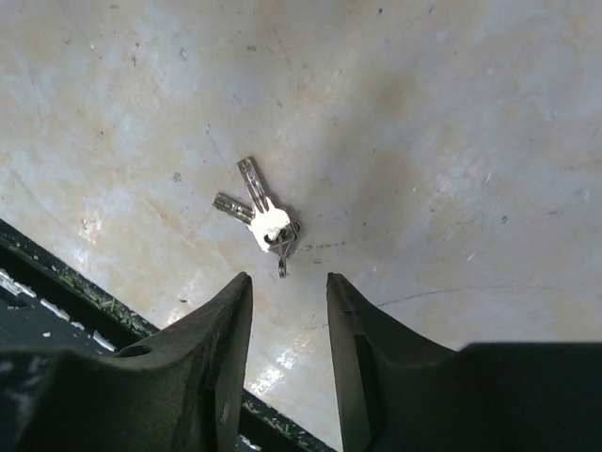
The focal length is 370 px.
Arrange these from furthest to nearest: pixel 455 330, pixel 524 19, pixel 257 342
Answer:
pixel 257 342 > pixel 455 330 > pixel 524 19

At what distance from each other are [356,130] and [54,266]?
7.37 inches

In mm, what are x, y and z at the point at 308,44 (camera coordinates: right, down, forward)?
(3, -68, 135)

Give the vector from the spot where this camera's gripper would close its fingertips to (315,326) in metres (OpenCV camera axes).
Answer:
(0.011, 0.028, 0.033)

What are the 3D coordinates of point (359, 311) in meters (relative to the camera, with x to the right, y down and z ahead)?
(0.016, 0.022, 0.100)

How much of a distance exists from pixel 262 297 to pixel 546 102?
14.1 centimetres

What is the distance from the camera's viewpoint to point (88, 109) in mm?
163

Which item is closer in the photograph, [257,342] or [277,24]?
[277,24]

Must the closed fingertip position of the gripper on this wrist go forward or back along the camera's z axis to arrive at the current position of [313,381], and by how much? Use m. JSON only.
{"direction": "forward", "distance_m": 0.047}

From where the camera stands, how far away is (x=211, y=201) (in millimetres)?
168

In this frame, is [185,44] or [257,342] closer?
[185,44]

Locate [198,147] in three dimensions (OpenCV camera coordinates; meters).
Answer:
(-0.044, -0.035, 0.159)

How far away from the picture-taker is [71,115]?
16.6 cm

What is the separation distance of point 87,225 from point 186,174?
0.067 m

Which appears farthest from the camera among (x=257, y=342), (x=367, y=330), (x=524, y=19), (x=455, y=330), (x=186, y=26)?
(x=257, y=342)

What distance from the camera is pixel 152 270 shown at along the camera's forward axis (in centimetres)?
19.0

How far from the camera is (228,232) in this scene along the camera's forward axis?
0.564ft

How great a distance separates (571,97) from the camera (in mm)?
124

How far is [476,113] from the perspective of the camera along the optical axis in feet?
0.432

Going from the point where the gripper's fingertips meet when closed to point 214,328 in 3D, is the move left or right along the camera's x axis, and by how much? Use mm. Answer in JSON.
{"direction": "left", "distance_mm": 17}

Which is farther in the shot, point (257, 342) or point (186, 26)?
point (257, 342)

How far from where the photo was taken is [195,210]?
17.1 cm

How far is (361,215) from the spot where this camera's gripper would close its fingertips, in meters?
0.040

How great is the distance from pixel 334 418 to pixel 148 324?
0.119 meters

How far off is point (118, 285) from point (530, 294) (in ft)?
0.660

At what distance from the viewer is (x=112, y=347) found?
0.217 metres

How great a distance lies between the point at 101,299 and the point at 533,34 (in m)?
0.241
